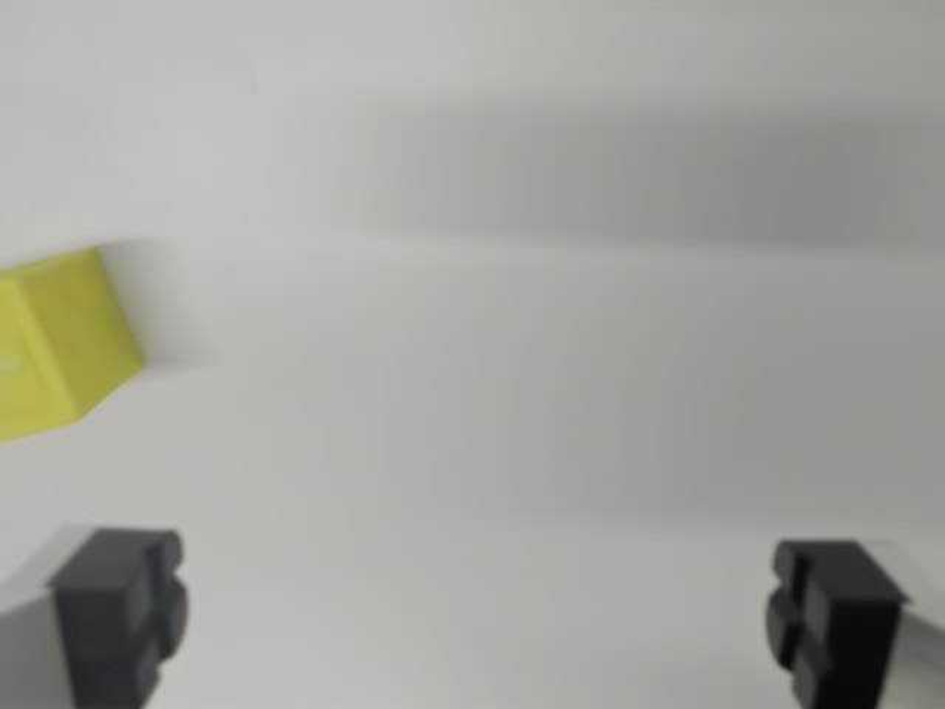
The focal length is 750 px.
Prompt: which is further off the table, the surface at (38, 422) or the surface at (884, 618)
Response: surface at (884, 618)

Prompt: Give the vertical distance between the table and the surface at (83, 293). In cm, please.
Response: 1.7

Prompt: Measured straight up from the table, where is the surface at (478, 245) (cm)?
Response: 0.0

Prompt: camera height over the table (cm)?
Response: 29.2

